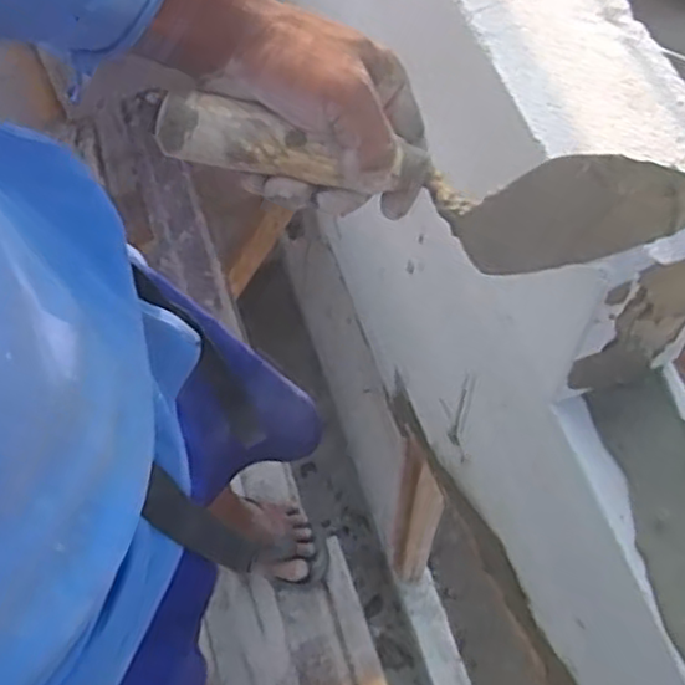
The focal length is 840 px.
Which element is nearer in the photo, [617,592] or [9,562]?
[9,562]

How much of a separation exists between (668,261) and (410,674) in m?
2.121

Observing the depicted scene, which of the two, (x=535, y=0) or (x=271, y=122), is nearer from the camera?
(x=271, y=122)

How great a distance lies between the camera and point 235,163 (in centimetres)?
39.9

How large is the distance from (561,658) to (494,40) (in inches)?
25.23

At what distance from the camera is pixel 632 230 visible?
0.435m

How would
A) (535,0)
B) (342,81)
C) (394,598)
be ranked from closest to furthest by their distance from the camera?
(342,81) → (535,0) → (394,598)

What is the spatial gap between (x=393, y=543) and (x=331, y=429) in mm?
365

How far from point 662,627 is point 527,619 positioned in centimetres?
39.5

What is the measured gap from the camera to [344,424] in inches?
93.37

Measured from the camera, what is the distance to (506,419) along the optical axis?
78.3cm

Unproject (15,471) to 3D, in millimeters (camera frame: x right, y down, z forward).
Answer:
(-100, 40, 255)

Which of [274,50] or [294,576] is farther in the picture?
[294,576]

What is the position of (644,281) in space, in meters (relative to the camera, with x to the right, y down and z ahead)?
(0.167, -0.034, 0.466)

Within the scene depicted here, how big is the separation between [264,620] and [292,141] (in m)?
0.913

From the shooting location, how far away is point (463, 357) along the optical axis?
855 millimetres

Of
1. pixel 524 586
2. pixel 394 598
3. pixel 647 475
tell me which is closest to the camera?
pixel 647 475

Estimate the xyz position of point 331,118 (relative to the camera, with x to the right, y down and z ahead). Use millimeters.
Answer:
(-5, -101, 372)

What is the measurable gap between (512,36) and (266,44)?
0.698ft

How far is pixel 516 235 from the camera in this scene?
41.1 centimetres

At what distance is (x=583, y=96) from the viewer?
49.2 centimetres

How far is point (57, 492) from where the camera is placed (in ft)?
0.947

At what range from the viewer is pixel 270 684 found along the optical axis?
111.8cm
